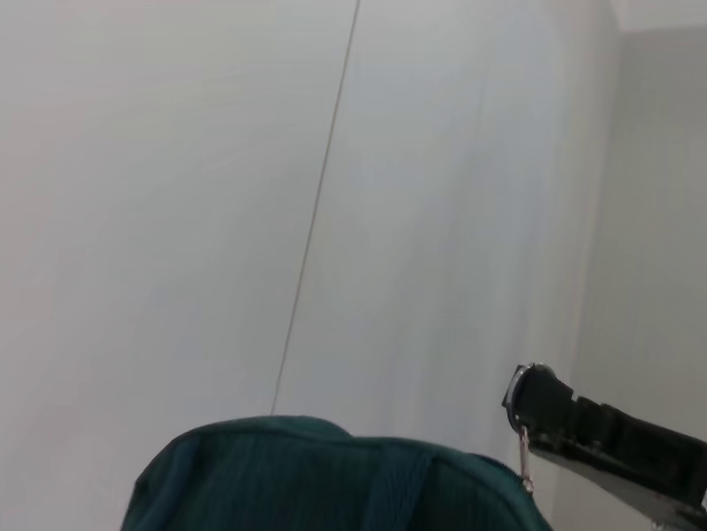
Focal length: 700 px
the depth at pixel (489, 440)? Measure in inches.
About 46.6 in
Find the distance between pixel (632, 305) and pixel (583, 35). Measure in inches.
About 23.3 in
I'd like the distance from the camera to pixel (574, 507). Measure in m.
About 1.530 m
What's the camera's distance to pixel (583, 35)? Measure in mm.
About 1459 mm
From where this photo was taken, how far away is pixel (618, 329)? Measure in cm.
About 158.2 cm
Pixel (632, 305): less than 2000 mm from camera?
Yes
